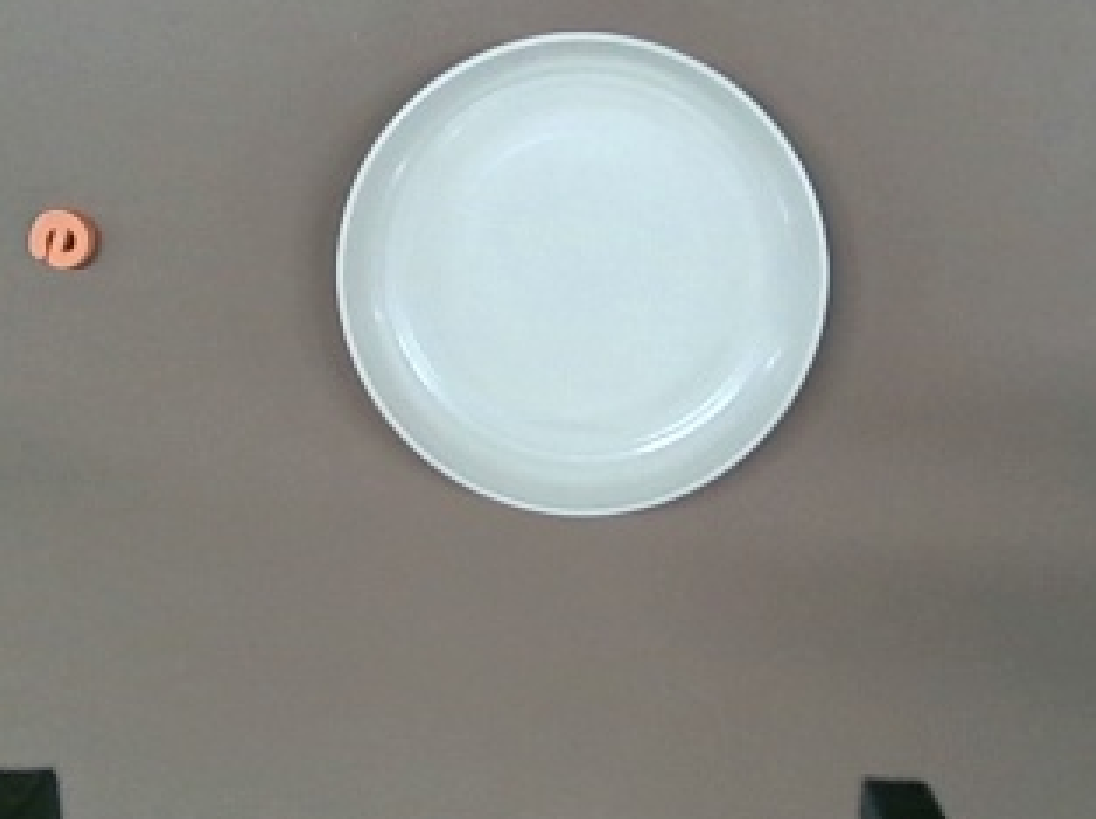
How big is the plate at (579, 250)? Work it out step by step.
Actual size: about 19.9 cm
Opposite edges: (337, 273), (828, 273)
Apparent size = 828 - 337 = 491 px
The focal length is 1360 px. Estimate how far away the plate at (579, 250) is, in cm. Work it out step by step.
Distance = focal length * actual size / apparent size = 1360 * 19.9 / 491 = 55.1 cm
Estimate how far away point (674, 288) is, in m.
0.56
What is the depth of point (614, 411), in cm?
57.8
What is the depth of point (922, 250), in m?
0.56
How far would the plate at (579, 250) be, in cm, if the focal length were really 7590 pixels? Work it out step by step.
Distance = focal length * actual size / apparent size = 7590 * 19.9 / 491 = 307.6 cm
